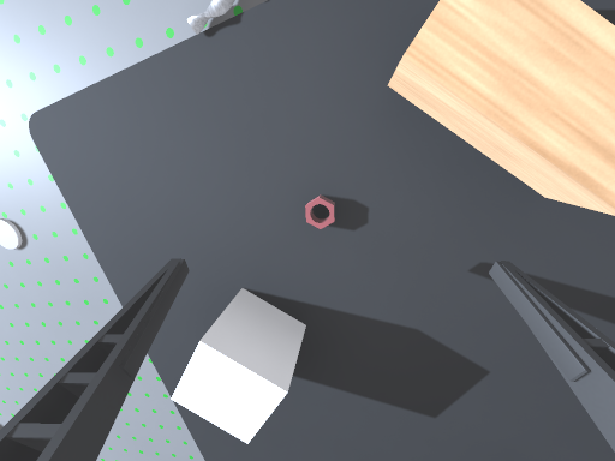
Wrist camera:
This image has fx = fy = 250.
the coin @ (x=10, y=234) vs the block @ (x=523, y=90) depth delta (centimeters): 9.4
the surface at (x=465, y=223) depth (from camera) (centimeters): 11.1
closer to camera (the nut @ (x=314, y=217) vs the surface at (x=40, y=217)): nut @ (x=314, y=217)
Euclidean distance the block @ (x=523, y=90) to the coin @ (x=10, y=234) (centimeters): 26.2
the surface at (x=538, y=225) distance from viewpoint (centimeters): 10.6
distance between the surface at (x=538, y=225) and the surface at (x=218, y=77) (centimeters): 15.0
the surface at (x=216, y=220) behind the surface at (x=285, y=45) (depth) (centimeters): 3.0
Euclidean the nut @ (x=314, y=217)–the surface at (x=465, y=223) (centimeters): 6.6
